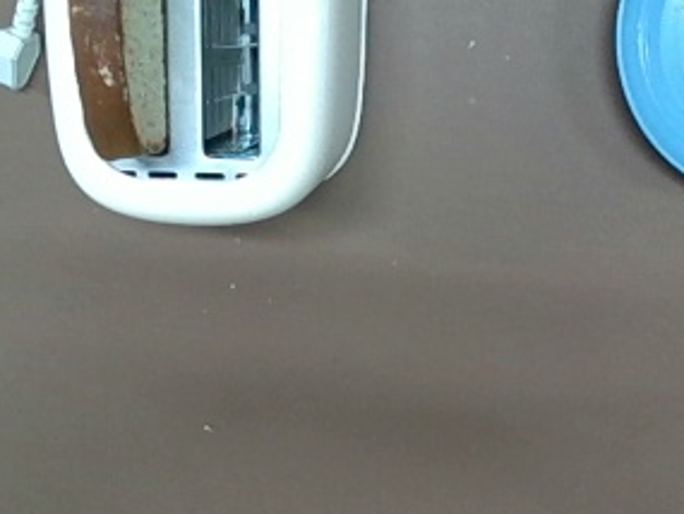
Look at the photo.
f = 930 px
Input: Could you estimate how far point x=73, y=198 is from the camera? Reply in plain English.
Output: Point x=73, y=198 lies at roughly 600 mm from the camera.
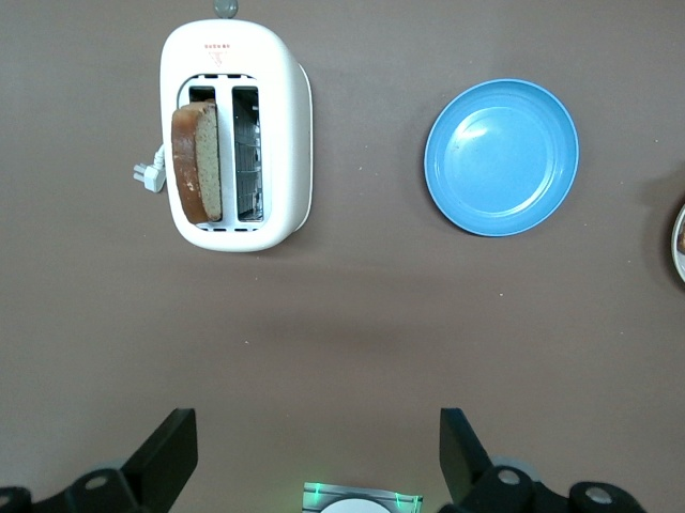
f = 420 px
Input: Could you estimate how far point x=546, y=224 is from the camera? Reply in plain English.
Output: Point x=546, y=224 lies at roughly 569 mm from the camera.
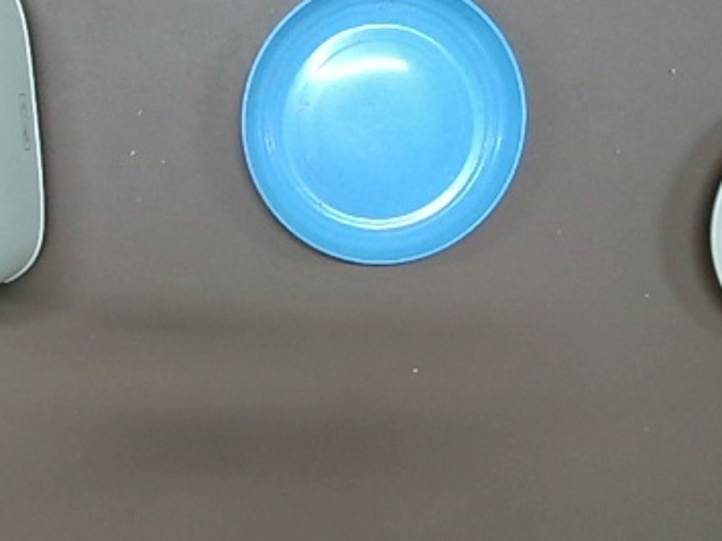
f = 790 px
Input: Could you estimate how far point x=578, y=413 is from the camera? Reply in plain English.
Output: Point x=578, y=413 lies at roughly 641 mm from the camera.
